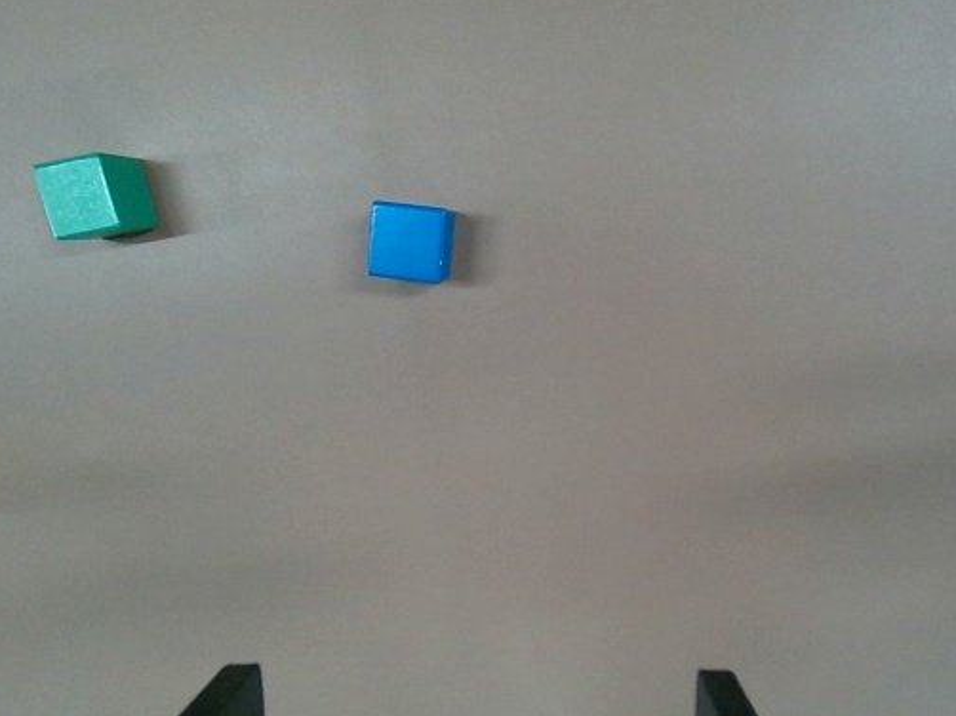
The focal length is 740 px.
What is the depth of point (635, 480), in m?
0.57
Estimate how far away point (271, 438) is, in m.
0.58
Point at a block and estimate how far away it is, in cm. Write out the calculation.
Location: (94, 193)
Opposite edges: (88, 155), (103, 236)
Size in the image = √((103 − 88)² + (236 − 155)²) = 82 px
Real size ≈ 5.2 cm
Distance from the camera = focal length × real size / size in the image = 740 × 5.2 / 82 = 46.9 cm
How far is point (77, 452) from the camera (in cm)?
58.7
